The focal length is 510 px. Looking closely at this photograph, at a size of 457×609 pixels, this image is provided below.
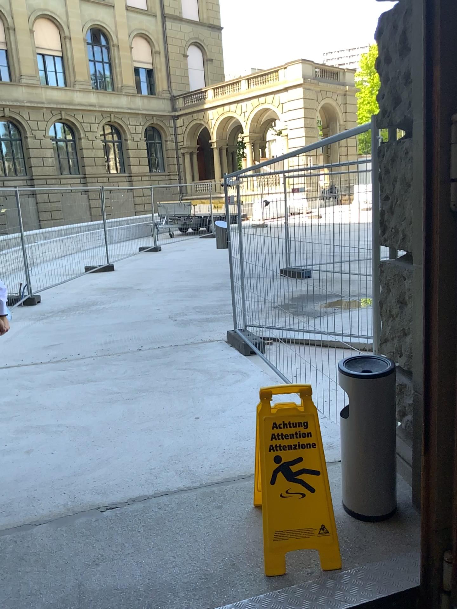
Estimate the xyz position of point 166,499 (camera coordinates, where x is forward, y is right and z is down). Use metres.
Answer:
(2.29, -0.27, 0.91)

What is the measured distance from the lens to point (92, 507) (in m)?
2.27

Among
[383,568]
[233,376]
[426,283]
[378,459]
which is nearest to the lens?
[426,283]

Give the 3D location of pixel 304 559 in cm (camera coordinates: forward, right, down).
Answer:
(184, 28, 95)

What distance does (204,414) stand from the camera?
337 centimetres

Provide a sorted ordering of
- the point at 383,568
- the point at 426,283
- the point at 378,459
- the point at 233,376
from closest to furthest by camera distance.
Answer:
the point at 426,283 < the point at 383,568 < the point at 378,459 < the point at 233,376

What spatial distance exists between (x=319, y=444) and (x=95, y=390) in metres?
2.77

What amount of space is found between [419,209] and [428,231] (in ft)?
0.39

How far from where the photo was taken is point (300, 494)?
1.85 meters

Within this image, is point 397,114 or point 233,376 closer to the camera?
point 397,114

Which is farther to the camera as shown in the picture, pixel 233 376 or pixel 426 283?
pixel 233 376

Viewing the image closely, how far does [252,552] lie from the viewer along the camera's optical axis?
1895 millimetres

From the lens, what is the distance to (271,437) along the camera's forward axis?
188 cm

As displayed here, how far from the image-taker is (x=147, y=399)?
3.82 meters

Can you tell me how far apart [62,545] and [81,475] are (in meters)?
0.58

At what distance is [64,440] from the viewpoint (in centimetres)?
312

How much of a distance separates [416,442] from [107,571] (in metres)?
1.20

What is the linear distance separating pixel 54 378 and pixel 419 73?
4.20 metres

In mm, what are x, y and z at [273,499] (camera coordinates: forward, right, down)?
(1827, 167, 729)

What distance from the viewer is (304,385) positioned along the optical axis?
6.28 ft

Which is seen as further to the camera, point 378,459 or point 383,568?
point 378,459

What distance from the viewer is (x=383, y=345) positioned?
8.08ft

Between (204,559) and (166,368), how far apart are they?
2.93m
